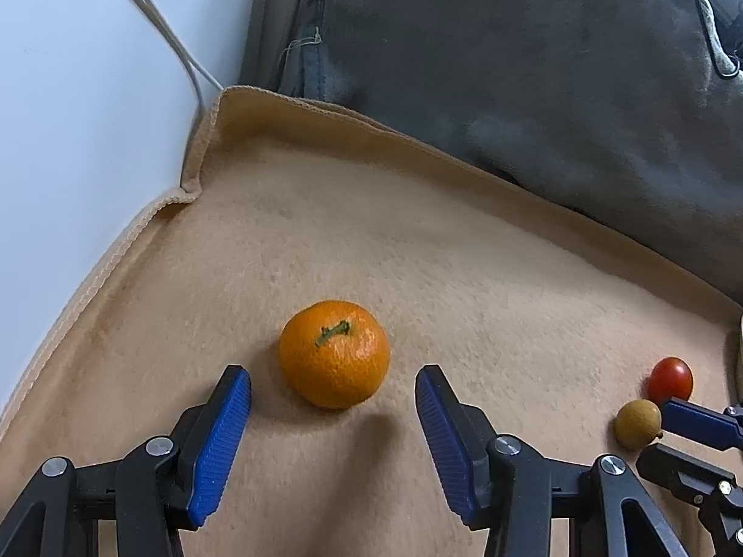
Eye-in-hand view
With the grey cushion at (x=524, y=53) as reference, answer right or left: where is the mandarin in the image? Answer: Left.
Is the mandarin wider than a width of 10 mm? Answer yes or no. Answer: Yes.
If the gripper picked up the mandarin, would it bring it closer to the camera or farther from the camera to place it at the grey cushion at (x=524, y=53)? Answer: Farther.
